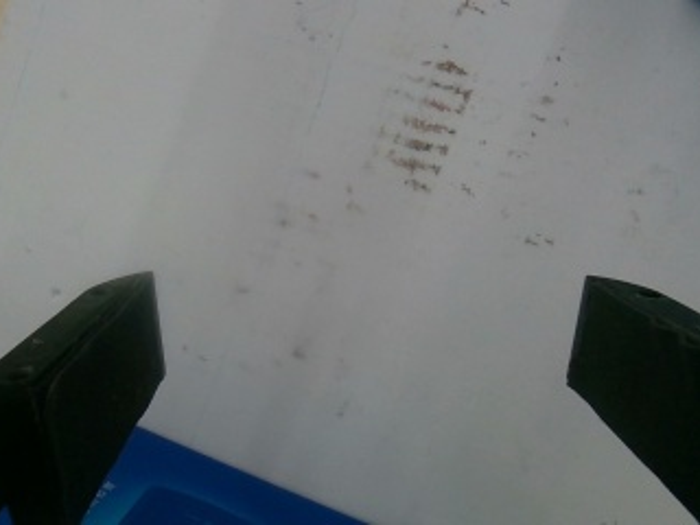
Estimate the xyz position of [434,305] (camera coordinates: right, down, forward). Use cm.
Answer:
(4.7, 2.4, 27.1)

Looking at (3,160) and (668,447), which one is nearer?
(668,447)

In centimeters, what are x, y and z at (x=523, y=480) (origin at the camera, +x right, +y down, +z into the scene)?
(9.8, 12.3, 27.5)

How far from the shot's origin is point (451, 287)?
0.887 feet

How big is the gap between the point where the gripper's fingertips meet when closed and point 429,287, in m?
0.163

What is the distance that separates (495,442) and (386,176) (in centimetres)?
16.3

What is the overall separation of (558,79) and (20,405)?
0.281 meters

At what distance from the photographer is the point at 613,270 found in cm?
26.6

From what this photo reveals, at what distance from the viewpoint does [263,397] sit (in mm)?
278

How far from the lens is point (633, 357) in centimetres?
7.9

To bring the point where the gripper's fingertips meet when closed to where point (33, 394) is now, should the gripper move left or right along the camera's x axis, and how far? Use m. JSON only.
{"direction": "left", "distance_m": 0.041}

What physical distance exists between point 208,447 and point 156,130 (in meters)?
0.192

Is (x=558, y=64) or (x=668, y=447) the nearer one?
(x=668, y=447)

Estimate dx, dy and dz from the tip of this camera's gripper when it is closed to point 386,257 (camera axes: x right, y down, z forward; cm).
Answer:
(1.8, -1.1, 15.7)

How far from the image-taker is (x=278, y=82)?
0.879ft

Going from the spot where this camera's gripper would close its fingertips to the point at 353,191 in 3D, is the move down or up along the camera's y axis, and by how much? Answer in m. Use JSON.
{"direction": "up", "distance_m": 0.048}

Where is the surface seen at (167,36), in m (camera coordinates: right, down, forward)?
(-0.106, -0.132, 0.269)

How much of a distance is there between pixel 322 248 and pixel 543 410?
0.503ft

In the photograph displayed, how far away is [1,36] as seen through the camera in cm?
27.3

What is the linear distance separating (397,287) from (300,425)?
0.099 metres

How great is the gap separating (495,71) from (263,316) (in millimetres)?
188

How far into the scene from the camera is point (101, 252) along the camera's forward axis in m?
0.278

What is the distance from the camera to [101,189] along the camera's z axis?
0.905ft

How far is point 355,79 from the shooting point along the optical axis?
0.266 meters

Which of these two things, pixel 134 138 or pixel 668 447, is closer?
pixel 668 447
